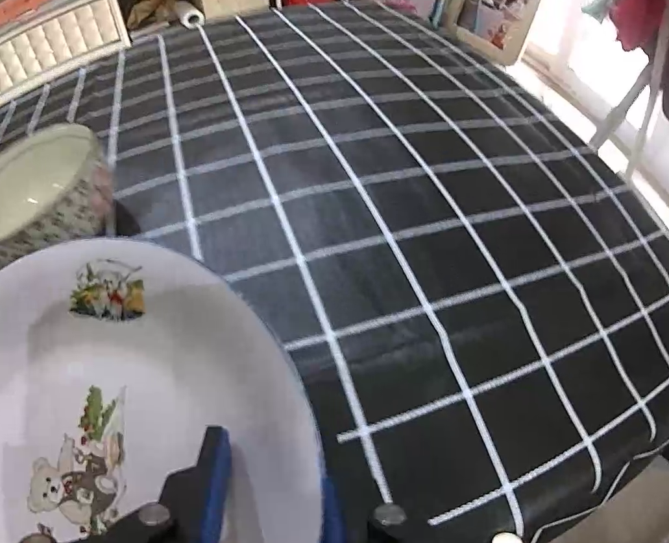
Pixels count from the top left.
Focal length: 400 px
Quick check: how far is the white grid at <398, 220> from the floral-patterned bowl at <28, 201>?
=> 24.2 centimeters
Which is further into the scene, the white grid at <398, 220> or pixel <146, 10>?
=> pixel <146, 10>
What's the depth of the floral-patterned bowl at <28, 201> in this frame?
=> 20.8 centimeters
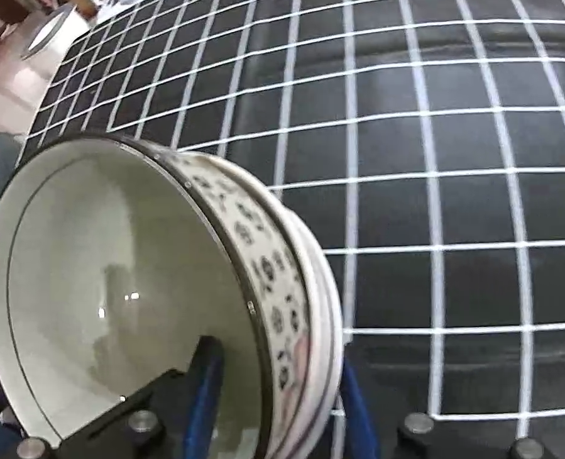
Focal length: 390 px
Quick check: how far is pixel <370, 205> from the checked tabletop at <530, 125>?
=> 12.4 centimeters
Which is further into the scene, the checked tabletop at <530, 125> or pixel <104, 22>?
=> pixel <104, 22>
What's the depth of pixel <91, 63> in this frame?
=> 45.5 centimeters
